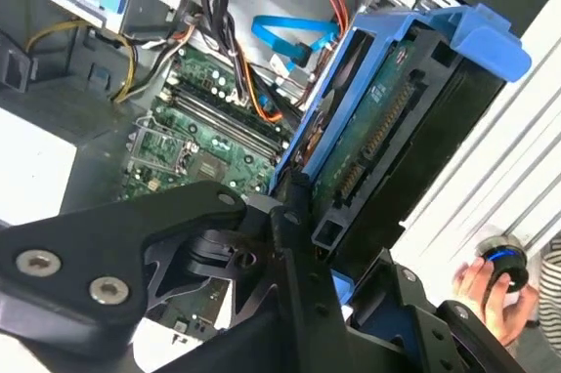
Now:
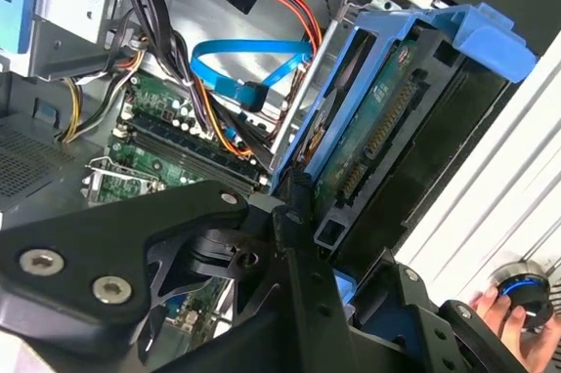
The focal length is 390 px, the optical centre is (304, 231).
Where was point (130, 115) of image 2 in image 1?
[176, 81]
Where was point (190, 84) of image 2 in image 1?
[234, 54]
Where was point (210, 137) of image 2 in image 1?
[244, 104]
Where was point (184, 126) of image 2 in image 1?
[221, 94]
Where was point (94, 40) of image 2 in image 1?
[176, 6]
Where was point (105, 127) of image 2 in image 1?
[150, 92]
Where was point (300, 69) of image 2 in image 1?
[327, 48]
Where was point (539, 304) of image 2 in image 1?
[518, 271]
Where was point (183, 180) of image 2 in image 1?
[214, 142]
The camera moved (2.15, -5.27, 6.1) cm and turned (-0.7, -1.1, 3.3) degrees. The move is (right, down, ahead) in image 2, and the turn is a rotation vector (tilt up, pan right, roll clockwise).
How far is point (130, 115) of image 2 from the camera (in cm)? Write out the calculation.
Match in image 1: (176, 81)
Lens distortion: small
With the camera's turn undone = (176, 81) rotated by (0.7, 1.1, -3.3) degrees = (175, 84)
Shift in x = 175 - 130 = 45 px
Pixels from centre = 175 - 304 = -129 px
Depth = (focal length * move right - pixels from centre * move ahead) / shift = (390 * 2.15 - (-129) * 6.1) / 45 = (838.5 - (-786.9)) / 45 = 1625.4 / 45 = 36.1 cm
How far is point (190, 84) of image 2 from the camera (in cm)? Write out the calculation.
Match in image 1: (234, 54)
Lens distortion: small
With the camera's turn undone = (234, 54) rotated by (0.7, 1.1, -3.3) degrees = (231, 53)
Shift in x = 231 - 190 = 41 px
Pixels from centre = 231 - 304 = -73 px
Depth = (focal length * move right - pixels from centre * move ahead) / shift = (390 * 2.15 - (-73) * 6.1) / 41 = (838.5 - (-445.3)) / 41 = 1283.8 / 41 = 31.3 cm
